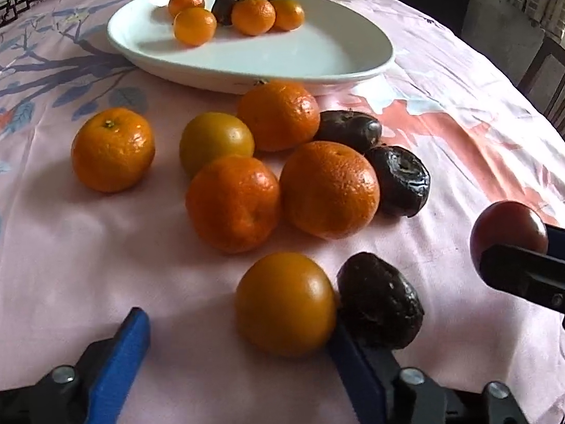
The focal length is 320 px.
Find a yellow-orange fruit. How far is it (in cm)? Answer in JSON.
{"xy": [285, 304], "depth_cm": 9.7}
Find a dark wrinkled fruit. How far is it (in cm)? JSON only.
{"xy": [380, 301], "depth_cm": 9.4}
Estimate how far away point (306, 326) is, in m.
0.096
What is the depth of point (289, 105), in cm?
14.9
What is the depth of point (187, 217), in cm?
15.0
